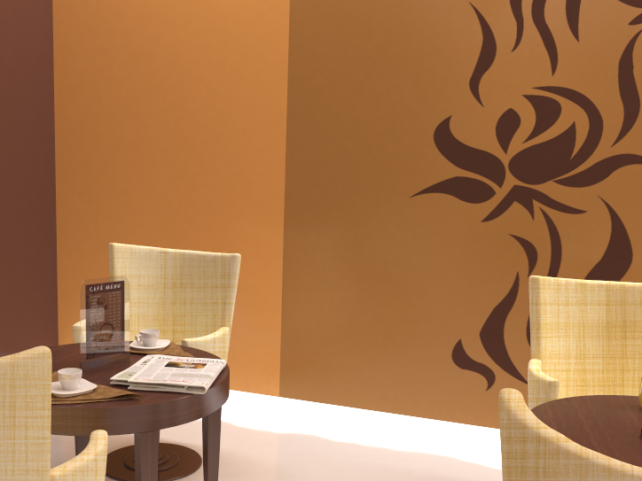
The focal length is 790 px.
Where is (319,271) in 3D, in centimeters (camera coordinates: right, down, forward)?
(-1, 17, 431)

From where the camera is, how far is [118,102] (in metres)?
4.63

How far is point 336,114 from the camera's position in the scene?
4.19m

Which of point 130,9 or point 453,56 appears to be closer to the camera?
point 453,56

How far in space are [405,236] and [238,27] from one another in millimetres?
1464

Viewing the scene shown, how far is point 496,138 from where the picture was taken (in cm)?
393

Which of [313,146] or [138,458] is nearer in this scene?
[138,458]

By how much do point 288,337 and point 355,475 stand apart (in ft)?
3.28

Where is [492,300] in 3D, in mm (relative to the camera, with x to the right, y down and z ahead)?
(874, 308, 4007)

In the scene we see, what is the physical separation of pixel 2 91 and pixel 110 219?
3.04 ft

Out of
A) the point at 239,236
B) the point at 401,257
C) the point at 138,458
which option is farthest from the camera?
the point at 239,236

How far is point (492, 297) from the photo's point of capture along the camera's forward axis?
158 inches

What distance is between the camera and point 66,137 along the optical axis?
4.77m

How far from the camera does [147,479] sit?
8.31 ft

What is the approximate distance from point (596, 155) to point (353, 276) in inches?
53.9

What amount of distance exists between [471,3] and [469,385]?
1.93 metres

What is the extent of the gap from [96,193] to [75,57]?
2.66 ft

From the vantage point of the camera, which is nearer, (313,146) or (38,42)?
(313,146)

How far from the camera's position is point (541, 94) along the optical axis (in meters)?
3.84

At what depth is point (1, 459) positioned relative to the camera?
1829 mm

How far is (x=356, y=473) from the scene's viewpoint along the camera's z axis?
367cm

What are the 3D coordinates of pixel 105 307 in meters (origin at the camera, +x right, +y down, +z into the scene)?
(-0.80, 0.25, 2.89)

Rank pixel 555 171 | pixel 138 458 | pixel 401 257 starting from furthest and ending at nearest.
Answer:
pixel 401 257 → pixel 555 171 → pixel 138 458
